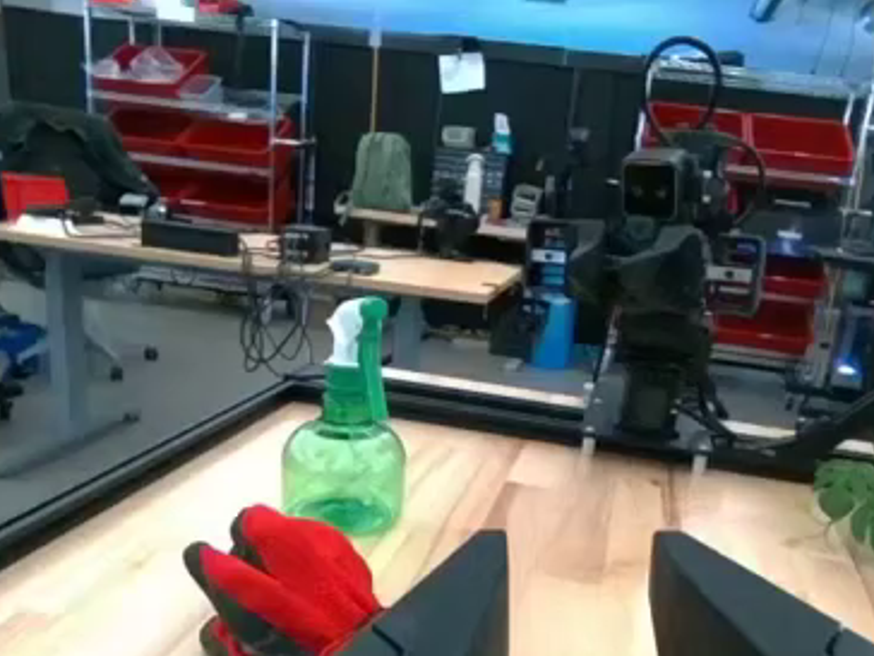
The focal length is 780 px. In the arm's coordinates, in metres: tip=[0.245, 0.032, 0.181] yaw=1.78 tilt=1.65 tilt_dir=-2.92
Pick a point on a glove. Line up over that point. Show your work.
Glove: at (289, 594)
Spot straight below the gripper: below the image
Offset right in the image ≈ -0.099 m
Offset up in the image ≈ 0.228 m
Image right, in the arm's axes = (cos(yaw), sin(yaw)) = (cos(1.78), sin(1.78)) = (-0.208, 0.978)
Image up, in the arm's axes = (-sin(yaw), cos(yaw)) = (-0.978, -0.208)
Move = offset right * image right + offset up * image up = -0.099 * (-0.208, 0.978) + 0.228 * (-0.978, -0.208) = (-0.202, -0.144) m
Target = tip + move = (0.245, 0.032) + (-0.202, -0.144) = (0.043, -0.112) m
Distance to move = sqrt((-0.202)^2 + (-0.144)^2) = 0.248 m
Lined up before moving (within 0.02 m)? 0.248 >= 0.02, so no
